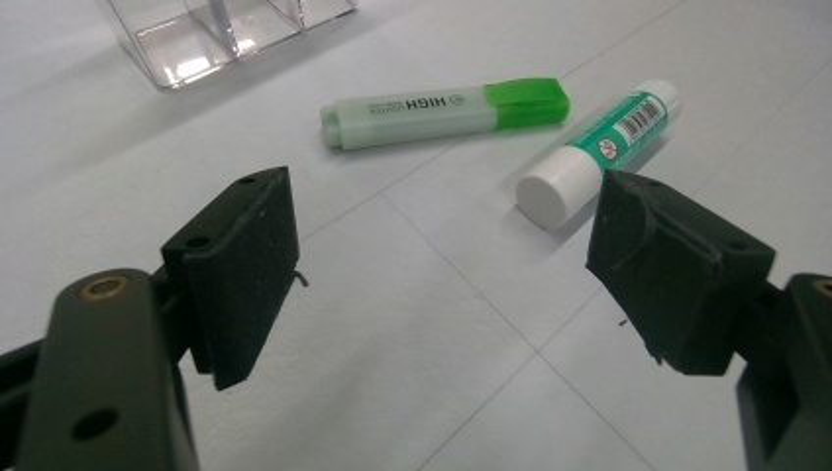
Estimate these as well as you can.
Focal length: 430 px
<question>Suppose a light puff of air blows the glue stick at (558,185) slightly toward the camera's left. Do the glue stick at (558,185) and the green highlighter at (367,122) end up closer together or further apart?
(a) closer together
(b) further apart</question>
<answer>(a) closer together</answer>
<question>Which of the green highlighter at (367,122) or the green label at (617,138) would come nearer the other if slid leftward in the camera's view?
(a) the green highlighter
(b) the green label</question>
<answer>(b) the green label</answer>
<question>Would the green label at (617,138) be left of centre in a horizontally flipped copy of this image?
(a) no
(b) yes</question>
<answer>(b) yes</answer>
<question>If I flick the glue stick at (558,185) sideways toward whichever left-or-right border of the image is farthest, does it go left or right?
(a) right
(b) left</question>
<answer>(b) left</answer>
